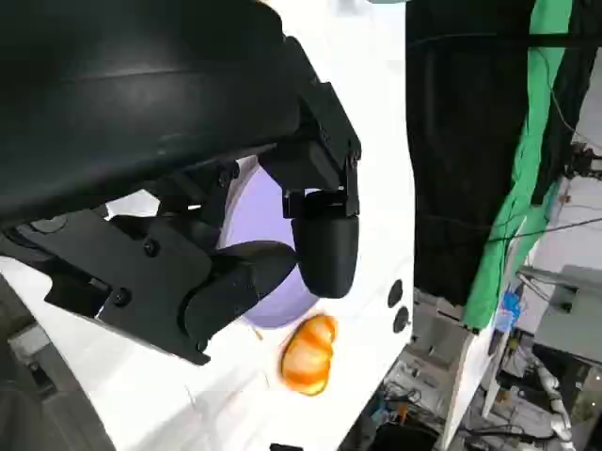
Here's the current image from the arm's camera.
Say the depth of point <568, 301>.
Roughly 131.4 centimeters.
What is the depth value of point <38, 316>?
Depth: 23.6 centimeters.
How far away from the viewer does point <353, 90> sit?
Somewhere near 43.8 centimeters.
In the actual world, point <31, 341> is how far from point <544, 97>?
Estimated: 121.0 centimeters.
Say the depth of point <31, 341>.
It's about 80.4 centimeters away.
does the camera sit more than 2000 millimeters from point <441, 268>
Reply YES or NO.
NO
